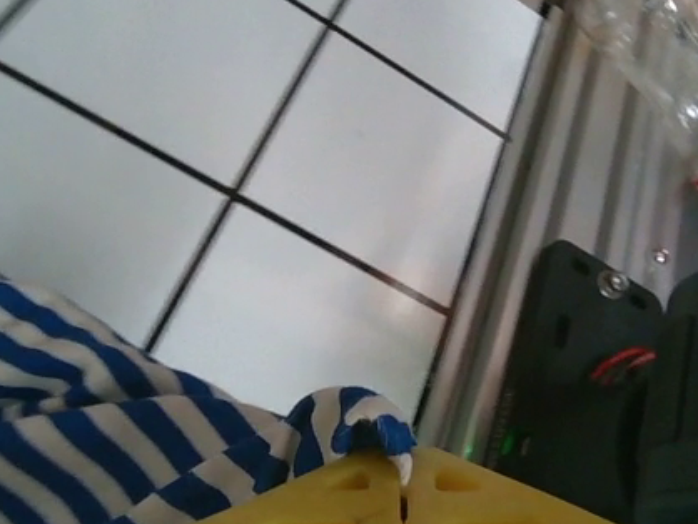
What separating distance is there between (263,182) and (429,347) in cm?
9.2

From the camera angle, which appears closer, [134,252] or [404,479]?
[404,479]

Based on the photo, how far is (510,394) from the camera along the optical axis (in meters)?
0.26

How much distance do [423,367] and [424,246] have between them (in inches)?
2.04

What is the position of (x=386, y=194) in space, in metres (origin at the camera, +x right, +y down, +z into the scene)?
(0.016, -0.029, 0.278)

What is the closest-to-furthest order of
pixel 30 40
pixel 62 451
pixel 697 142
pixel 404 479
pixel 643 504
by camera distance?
pixel 404 479 < pixel 643 504 < pixel 62 451 < pixel 30 40 < pixel 697 142

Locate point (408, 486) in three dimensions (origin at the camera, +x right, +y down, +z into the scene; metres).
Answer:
(0.007, 0.027, 0.078)

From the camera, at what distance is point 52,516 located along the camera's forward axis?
18.6 cm

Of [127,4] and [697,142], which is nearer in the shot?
[127,4]

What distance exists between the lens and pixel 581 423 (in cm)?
22.7

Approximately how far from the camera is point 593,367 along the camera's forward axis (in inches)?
10.99

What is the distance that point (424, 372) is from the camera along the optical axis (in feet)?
0.85

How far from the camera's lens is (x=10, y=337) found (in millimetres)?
197

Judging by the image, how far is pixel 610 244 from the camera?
12.55 inches

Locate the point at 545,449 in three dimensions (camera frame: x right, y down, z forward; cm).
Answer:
(7.2, 6.8, 23.8)

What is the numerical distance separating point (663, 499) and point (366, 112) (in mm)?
194

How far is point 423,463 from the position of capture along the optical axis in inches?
3.33

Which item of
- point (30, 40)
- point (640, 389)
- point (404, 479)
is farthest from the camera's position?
point (30, 40)

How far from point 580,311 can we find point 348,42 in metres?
0.16

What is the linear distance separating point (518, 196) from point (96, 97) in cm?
18.6

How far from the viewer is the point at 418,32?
12.41 inches

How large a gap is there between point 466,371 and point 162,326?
0.391 feet

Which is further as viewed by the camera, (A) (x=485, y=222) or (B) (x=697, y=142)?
(B) (x=697, y=142)
